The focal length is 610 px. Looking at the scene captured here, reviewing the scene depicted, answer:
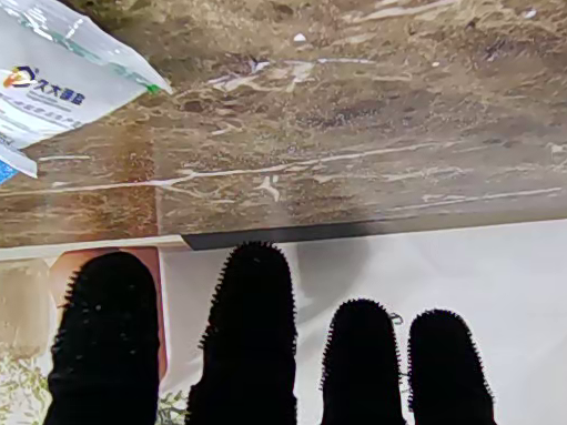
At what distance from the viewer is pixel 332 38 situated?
0.761ft

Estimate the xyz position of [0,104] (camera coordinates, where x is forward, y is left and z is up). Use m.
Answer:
(0.207, 0.087, 0.033)

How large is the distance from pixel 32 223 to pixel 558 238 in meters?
0.55

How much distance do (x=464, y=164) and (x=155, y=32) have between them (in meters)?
0.25

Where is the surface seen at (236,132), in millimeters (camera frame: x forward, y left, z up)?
(325, 23, 41)

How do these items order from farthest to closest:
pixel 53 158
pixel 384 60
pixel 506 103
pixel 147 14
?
pixel 53 158 → pixel 506 103 → pixel 384 60 → pixel 147 14

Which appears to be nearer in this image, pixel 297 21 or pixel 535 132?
pixel 297 21

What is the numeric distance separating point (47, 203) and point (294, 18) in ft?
0.90

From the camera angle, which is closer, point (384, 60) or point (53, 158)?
point (384, 60)

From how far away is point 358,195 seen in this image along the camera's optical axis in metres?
0.47

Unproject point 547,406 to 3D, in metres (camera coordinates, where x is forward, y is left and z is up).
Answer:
(0.626, -0.293, -0.215)

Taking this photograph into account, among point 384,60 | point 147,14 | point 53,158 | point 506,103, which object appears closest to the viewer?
point 147,14

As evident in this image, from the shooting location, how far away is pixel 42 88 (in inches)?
7.90

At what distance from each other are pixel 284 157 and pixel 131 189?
0.366 ft

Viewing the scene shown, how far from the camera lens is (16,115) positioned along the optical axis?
0.703 ft

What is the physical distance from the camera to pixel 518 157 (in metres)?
0.40

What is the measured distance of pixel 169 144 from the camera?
0.34m

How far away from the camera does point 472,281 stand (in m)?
0.66

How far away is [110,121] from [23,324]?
411 millimetres

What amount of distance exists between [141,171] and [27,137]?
14.3cm

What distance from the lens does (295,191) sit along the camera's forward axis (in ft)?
1.48

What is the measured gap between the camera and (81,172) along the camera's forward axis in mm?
372

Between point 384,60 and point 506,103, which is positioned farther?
point 506,103
